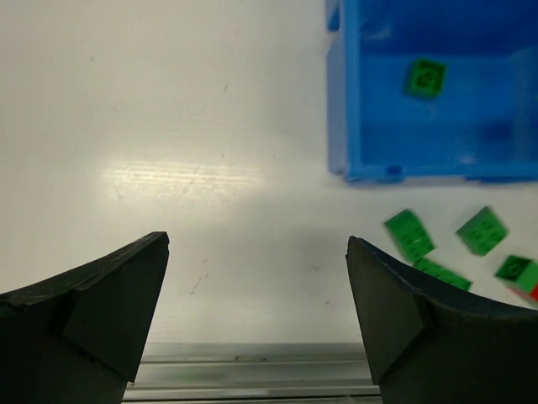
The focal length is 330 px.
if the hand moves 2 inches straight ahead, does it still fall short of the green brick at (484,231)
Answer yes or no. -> yes
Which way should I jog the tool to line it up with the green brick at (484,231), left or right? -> right
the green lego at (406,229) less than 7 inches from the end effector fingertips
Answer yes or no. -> no
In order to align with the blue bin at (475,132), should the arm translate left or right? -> right
